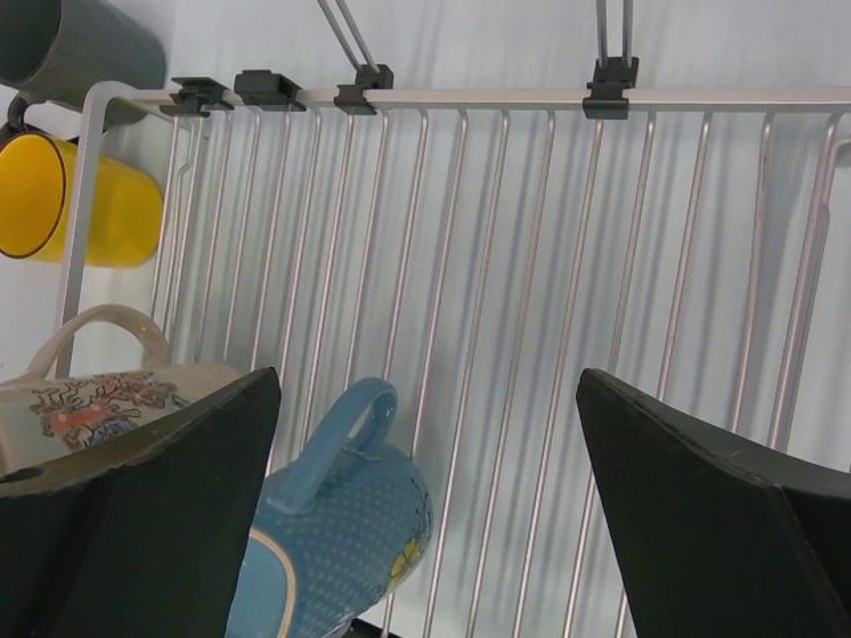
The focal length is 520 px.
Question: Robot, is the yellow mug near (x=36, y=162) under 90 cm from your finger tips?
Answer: Yes

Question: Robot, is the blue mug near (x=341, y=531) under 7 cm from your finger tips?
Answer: No

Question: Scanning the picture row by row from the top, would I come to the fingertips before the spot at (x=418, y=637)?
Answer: Yes

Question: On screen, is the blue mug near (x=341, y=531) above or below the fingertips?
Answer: Below

